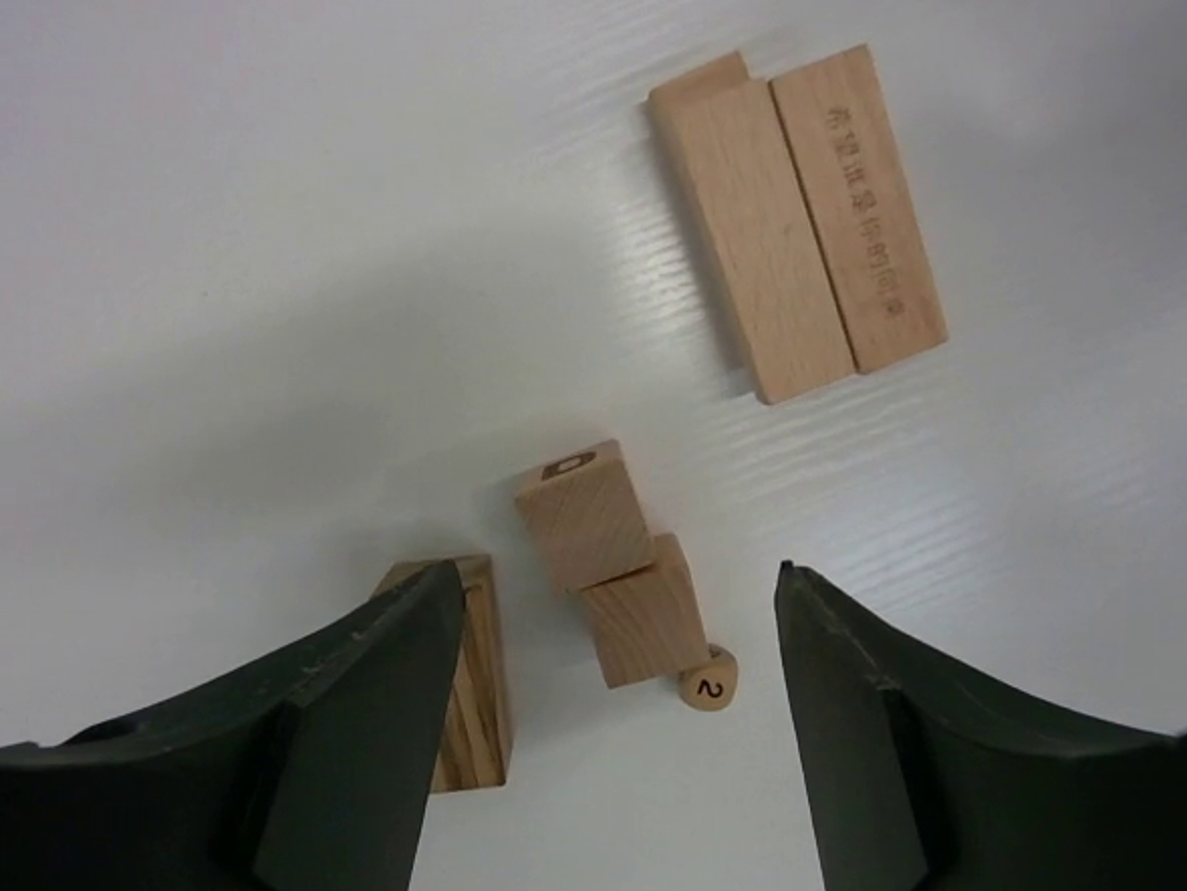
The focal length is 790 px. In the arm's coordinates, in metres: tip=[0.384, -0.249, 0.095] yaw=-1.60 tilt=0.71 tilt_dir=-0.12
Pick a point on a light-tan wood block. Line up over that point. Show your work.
Light-tan wood block: at (645, 613)
Going straight down, the gripper lands at: (606, 518)
Error right in the image ≈ 0.010 m
Error up in the image ≈ -0.027 m
Image right, in the arm's axes = (cos(yaw), sin(yaw)) = (cos(-1.60), sin(-1.60)) = (-0.029, -1.000)
Image up, in the arm's axes = (-sin(yaw), cos(yaw)) = (1.000, -0.029)
Move = error right × image right + error up × image up = 0.010 × (-0.029, -1.000) + (-0.027) × (1.000, -0.029) = (-0.027, -0.009) m
Goal = tip + move = (0.384, -0.249) + (-0.027, -0.009) = (0.357, -0.258) m
Distance to move = √((-0.027)² + (-0.009)²) = 0.028 m
Lined up before the move (within 0.02 m)? 0.028 ≥ 0.02, so no
